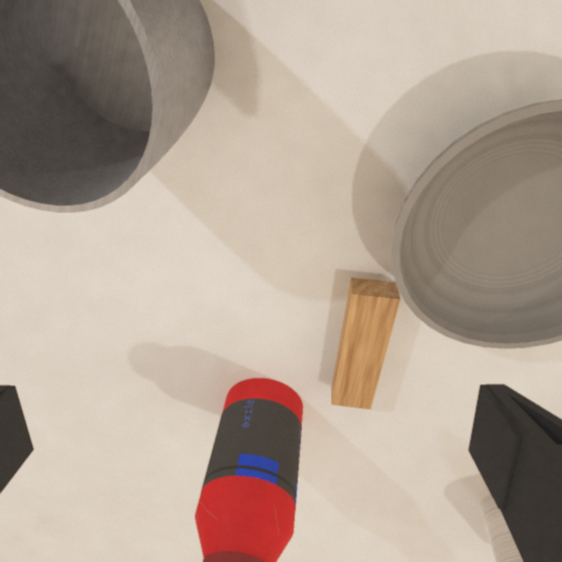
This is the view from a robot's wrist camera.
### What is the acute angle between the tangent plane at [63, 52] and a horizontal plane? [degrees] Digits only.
0

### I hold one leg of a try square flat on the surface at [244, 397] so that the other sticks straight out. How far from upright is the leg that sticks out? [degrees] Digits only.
89

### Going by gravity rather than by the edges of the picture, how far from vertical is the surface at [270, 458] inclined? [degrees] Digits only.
0

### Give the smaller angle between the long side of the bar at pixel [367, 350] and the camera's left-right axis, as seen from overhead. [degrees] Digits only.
87

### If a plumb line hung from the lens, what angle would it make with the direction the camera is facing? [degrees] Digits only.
34

